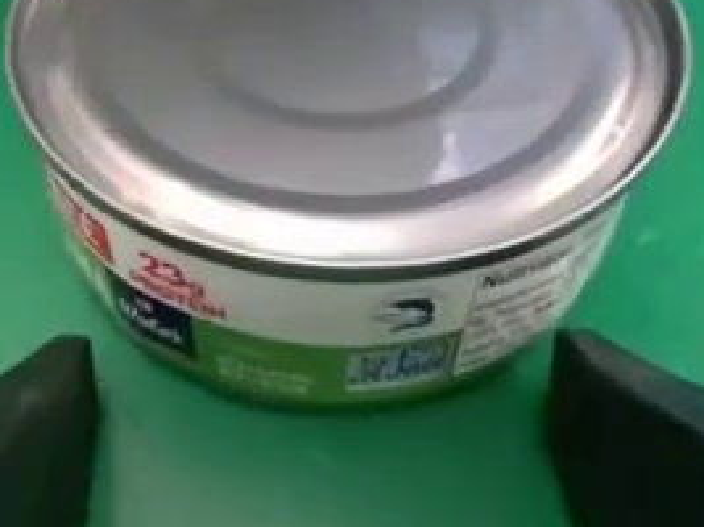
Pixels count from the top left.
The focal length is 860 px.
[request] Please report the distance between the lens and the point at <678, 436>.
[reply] 8.2 centimeters
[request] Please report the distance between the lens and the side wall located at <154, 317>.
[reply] 9.4 centimeters
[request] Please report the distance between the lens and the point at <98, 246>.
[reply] 9.0 centimeters
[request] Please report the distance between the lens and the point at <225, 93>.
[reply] 9.2 centimeters
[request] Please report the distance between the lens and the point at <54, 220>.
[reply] 12.1 centimeters
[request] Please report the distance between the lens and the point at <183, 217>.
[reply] 8.2 centimeters
